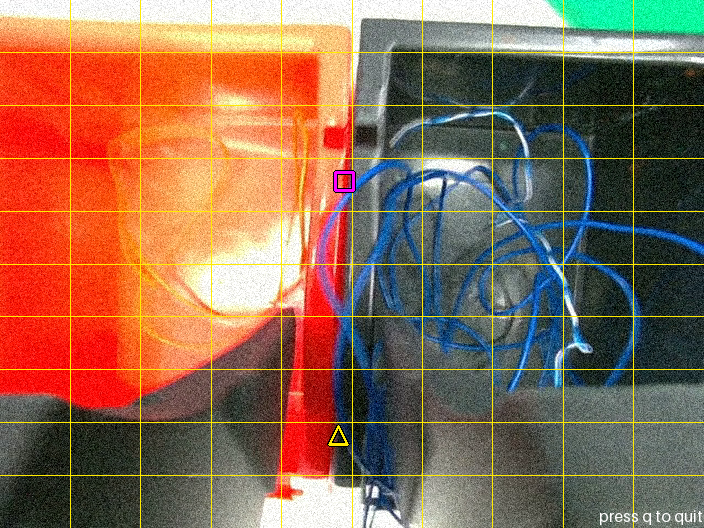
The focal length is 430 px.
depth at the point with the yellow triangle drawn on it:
143 millimetres.
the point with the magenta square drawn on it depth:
142 millimetres.
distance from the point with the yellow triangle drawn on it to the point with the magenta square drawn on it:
85 millimetres.
